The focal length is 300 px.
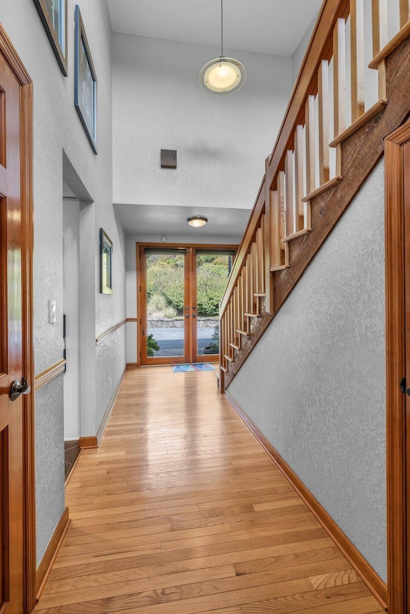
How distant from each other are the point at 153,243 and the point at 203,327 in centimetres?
175

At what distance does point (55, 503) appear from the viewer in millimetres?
1424

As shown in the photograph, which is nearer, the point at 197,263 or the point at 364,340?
the point at 364,340

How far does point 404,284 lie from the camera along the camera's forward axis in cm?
104

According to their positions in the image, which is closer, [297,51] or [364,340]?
[364,340]

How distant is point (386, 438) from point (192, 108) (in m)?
3.91

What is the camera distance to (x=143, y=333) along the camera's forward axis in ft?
17.2

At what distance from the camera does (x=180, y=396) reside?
140 inches

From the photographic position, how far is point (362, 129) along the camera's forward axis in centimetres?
122

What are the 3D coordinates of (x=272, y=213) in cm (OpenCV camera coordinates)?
(47, -65, 206)

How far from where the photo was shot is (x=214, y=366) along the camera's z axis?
16.9 ft

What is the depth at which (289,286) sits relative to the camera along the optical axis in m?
1.88

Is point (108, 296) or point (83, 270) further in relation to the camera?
point (108, 296)

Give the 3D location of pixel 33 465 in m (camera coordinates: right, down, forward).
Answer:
(-0.67, 0.61, 1.16)

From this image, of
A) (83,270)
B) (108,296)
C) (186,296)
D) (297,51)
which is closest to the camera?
(83,270)

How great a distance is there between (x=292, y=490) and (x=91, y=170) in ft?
8.80

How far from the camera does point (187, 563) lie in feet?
4.36

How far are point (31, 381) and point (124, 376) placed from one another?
11.5 feet

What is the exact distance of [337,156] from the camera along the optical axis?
4.47ft

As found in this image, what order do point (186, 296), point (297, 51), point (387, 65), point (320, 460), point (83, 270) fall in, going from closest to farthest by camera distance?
point (387, 65) → point (320, 460) → point (83, 270) → point (297, 51) → point (186, 296)

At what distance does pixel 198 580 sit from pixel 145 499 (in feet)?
2.00

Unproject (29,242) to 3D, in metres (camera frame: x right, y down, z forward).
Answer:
(-0.68, -0.25, 1.14)

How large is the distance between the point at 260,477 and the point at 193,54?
4654mm
